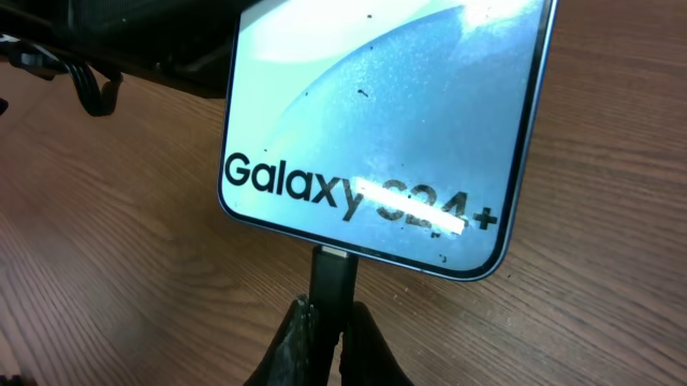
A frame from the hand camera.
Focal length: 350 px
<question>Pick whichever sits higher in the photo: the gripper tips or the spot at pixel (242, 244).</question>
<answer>the spot at pixel (242, 244)</answer>
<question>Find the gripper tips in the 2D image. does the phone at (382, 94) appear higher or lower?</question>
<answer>higher</answer>
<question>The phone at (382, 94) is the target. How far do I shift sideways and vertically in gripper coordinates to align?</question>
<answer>right 0.9 cm and up 5.9 cm</answer>
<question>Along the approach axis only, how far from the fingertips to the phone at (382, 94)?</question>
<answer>0.5 cm</answer>
